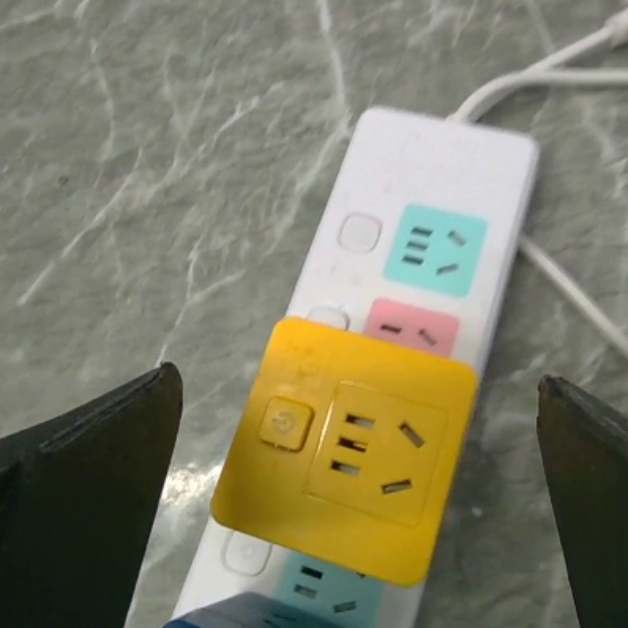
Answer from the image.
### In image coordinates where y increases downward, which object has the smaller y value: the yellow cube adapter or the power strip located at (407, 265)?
The power strip

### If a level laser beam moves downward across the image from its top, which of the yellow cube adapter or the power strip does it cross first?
The power strip

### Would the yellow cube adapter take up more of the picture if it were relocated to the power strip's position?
No

